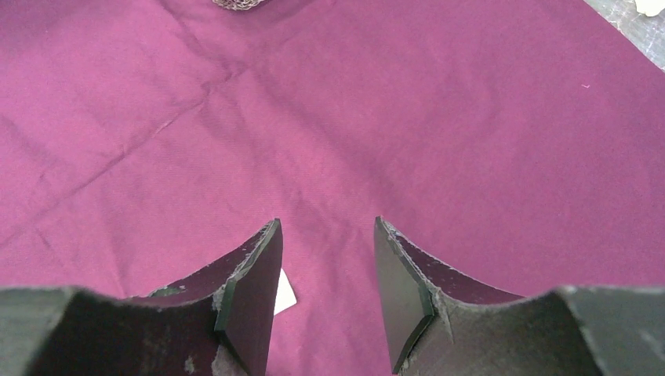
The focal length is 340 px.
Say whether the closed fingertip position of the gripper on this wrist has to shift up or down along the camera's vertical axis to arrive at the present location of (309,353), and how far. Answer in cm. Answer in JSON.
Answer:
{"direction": "down", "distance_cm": 10.5}

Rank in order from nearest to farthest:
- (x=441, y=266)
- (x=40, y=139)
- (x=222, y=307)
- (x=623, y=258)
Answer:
(x=222, y=307)
(x=441, y=266)
(x=623, y=258)
(x=40, y=139)

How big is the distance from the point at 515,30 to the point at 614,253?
0.680ft

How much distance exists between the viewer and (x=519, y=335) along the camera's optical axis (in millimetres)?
41

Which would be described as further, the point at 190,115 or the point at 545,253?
the point at 190,115

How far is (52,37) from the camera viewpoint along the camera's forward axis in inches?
12.05

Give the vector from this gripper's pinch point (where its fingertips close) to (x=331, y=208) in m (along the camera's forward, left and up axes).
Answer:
(0.123, -0.002, 0.001)

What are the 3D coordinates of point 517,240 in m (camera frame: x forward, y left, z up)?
(0.267, -0.148, -0.041)

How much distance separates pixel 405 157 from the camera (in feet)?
0.92

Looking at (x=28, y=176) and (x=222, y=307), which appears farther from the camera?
(x=28, y=176)

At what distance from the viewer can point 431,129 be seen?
286 millimetres

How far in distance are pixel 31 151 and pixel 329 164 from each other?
0.825 ft

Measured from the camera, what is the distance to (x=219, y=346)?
0.214 feet

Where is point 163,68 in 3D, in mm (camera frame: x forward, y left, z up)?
(299, 148, 107)

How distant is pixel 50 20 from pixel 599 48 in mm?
500

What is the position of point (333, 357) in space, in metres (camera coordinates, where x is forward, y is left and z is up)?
(0.250, -0.002, -0.125)

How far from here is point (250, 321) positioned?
0.287 feet

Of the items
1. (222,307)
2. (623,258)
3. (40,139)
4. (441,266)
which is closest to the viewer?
(222,307)

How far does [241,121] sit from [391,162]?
0.432 feet

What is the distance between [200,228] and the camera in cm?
27.0

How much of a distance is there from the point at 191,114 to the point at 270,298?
0.22m

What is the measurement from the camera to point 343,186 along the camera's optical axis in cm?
27.6

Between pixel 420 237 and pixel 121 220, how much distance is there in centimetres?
23.9

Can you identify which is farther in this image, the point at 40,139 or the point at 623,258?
the point at 40,139

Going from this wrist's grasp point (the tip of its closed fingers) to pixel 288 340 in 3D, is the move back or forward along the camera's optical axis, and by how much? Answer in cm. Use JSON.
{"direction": "forward", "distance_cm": 10.3}

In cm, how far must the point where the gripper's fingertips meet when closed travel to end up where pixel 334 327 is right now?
13.6

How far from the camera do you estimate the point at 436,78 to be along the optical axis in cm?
29.6
